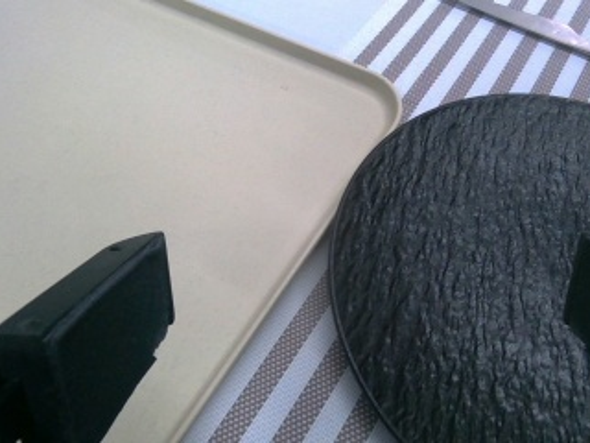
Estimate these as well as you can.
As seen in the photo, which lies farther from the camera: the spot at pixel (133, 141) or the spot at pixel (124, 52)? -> the spot at pixel (124, 52)
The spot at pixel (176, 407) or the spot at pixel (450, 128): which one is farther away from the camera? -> the spot at pixel (450, 128)
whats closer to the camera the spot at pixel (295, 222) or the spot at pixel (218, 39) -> the spot at pixel (295, 222)
